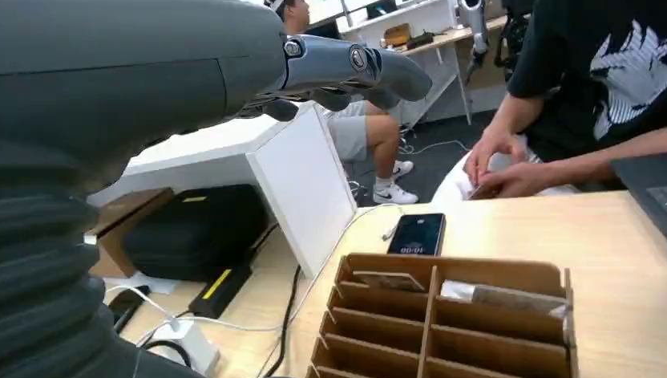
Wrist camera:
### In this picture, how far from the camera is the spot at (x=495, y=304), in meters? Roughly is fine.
Maybe 0.26 m.

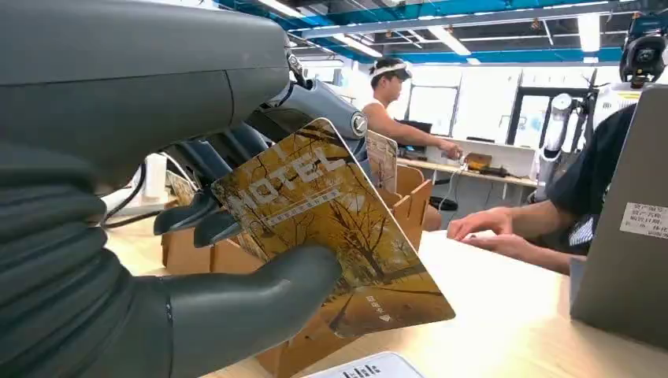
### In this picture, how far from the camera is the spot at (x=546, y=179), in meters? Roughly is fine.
Maybe 1.67 m.

